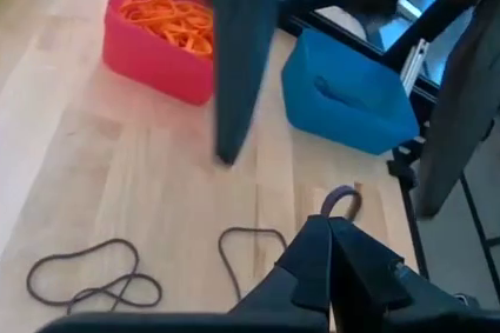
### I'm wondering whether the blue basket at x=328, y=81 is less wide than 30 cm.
yes

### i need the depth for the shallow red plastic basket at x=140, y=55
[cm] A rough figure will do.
The camera is 36 cm from the shallow red plastic basket at x=140, y=55.

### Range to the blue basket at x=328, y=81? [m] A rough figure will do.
Roughly 0.58 m from the viewpoint.

